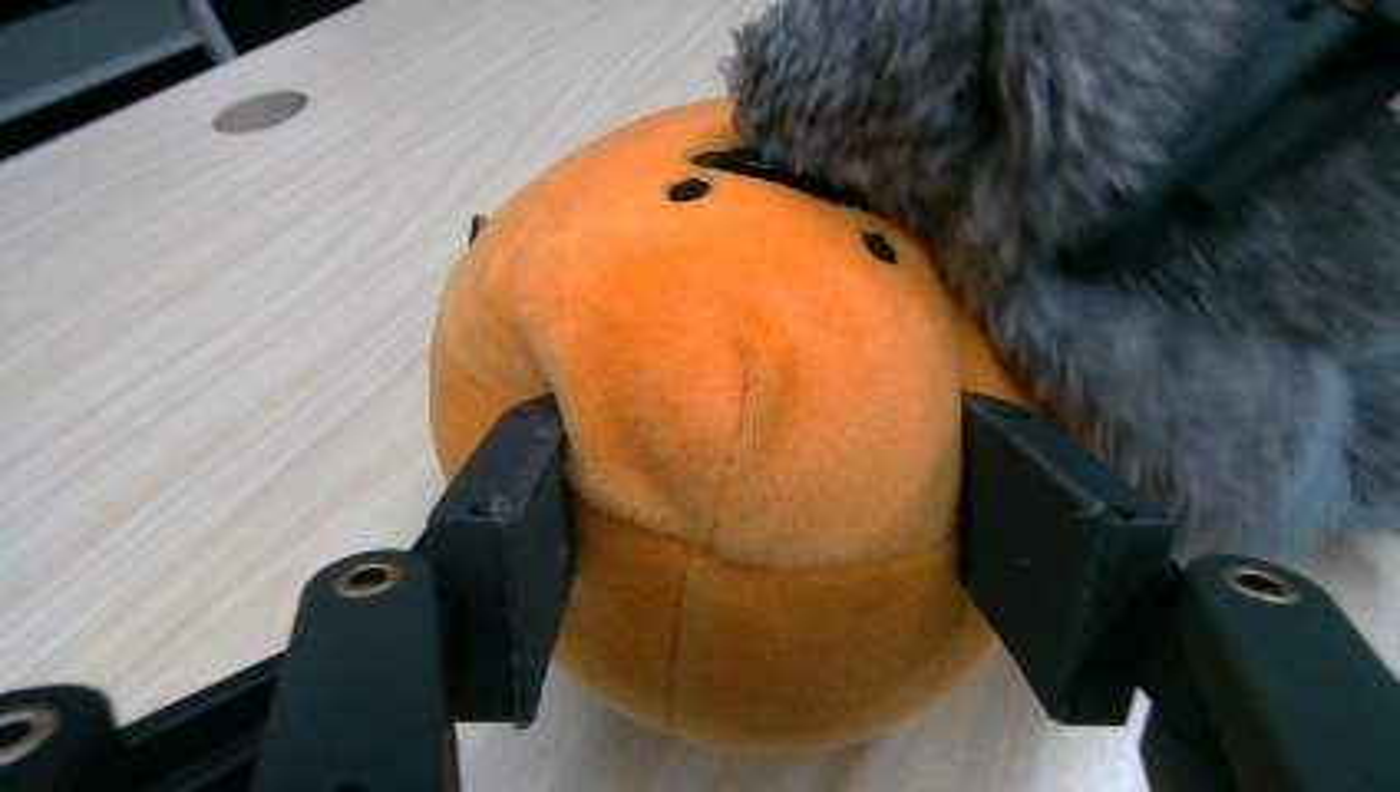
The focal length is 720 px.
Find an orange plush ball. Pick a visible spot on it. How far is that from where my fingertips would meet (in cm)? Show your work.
Where the fingertips would meet: pixel (761, 444), depth ≈ 11.4 cm
Orange plush ball: pixel (724, 447), depth ≈ 7.9 cm
Forward = object depth − fingertip depth = 7.9 − 11.4 = -3.5 cm
Right of the fingertips ≈ -0.7 cm
Down from the fingertips ≈ -0.2 cm
Straight-line distance = √(forward² + right² + down²) = √((-3.5)² + (-0.7)² + (-0.2)²) = 3.6 cm
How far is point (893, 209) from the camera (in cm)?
10.9
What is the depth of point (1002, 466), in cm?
8.0
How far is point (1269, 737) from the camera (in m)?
0.05
